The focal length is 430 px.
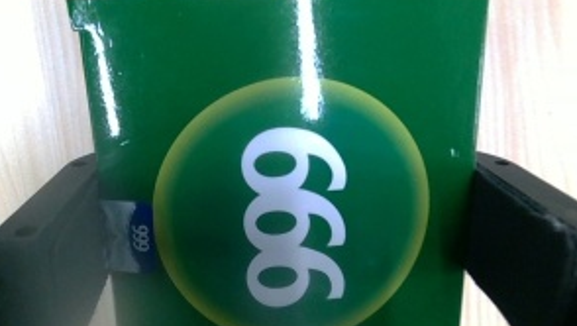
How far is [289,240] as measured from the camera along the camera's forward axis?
83mm

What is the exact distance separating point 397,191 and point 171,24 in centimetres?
5.2

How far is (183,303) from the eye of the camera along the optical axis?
86 mm

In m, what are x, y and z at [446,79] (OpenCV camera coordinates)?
(0.029, -0.015, 0.081)

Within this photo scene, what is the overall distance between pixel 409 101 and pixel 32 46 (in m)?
0.228

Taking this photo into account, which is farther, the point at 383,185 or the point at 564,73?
the point at 564,73

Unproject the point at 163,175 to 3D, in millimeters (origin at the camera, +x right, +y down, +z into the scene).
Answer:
(-24, 2, 79)

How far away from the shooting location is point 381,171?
0.082m

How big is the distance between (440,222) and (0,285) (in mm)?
79

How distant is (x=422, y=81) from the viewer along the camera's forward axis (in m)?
0.080

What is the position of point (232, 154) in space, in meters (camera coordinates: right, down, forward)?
(-0.010, -0.002, 0.078)

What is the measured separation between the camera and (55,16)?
0.224 m

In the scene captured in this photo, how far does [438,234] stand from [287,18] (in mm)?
52

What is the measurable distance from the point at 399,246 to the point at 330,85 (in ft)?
0.114

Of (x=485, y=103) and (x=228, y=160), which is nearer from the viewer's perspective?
(x=228, y=160)

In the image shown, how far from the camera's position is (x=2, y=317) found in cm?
6.3

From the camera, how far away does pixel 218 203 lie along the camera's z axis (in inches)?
3.15

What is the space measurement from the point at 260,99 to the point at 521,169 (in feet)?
0.179

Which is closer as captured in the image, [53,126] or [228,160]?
[228,160]

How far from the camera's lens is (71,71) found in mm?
232

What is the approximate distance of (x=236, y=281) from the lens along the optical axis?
0.085 meters
